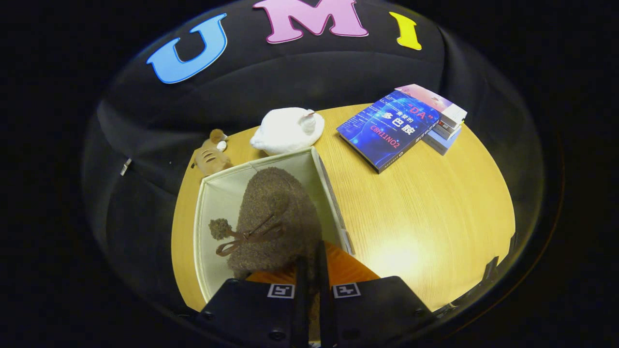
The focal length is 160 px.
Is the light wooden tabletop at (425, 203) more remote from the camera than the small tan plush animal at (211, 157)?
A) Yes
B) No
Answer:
B
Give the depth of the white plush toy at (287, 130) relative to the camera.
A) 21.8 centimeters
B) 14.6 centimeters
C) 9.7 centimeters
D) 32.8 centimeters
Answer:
D
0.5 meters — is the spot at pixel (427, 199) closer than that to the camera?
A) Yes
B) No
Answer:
A
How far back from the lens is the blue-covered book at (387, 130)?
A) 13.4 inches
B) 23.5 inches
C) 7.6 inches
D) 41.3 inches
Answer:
A
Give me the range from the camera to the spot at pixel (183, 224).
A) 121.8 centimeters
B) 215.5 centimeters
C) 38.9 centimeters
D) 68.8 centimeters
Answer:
C
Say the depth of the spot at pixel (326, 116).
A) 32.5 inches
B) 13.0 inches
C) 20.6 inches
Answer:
C
